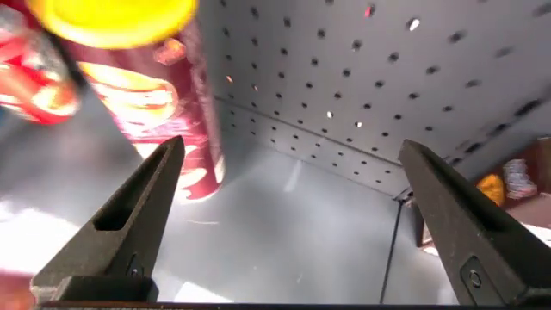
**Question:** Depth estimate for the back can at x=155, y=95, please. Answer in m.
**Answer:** About 0.163 metres

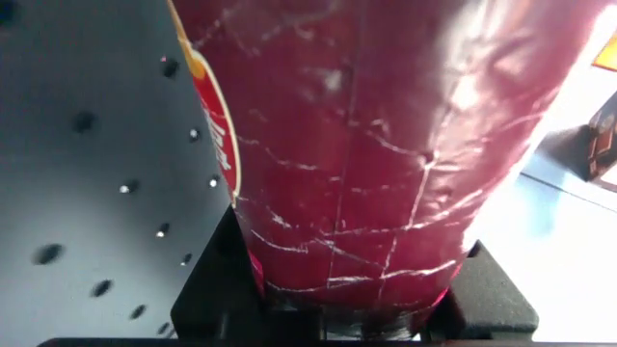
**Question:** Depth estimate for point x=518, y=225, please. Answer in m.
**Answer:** About 0.237 metres

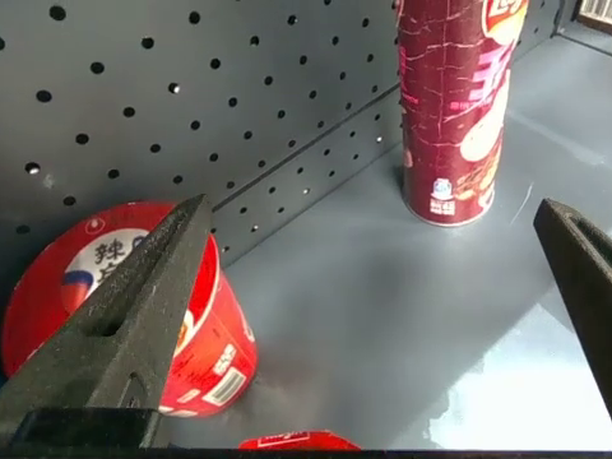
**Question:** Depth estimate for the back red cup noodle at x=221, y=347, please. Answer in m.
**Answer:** About 0.197 metres

